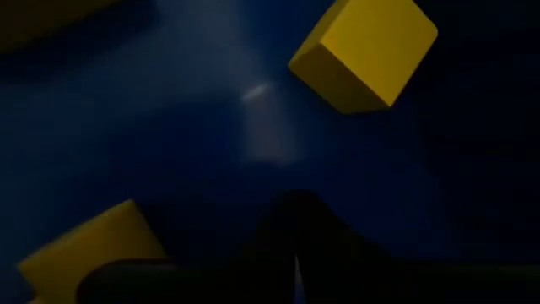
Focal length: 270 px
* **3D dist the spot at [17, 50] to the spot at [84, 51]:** 1.7 centimeters
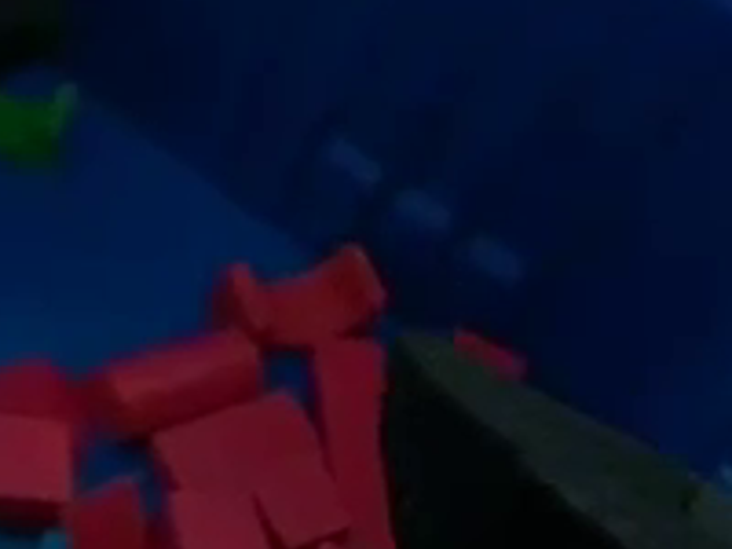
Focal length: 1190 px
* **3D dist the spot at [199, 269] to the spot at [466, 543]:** 40.7 centimeters
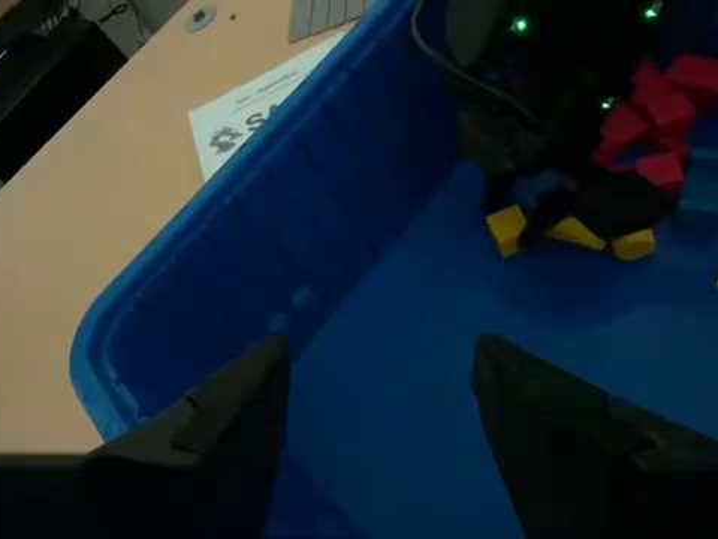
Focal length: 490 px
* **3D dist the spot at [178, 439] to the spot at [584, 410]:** 5.7 centimeters
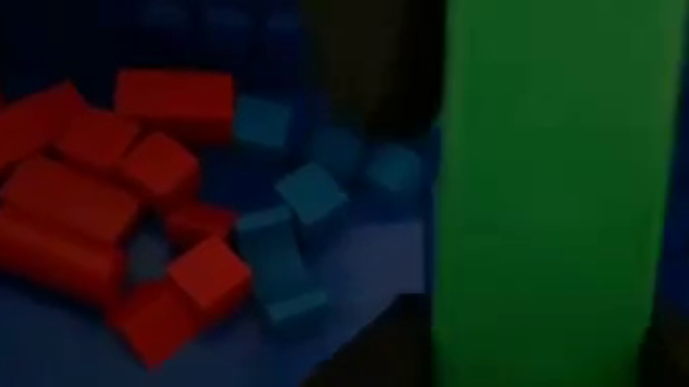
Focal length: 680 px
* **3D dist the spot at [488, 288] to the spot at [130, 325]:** 28.3 centimeters
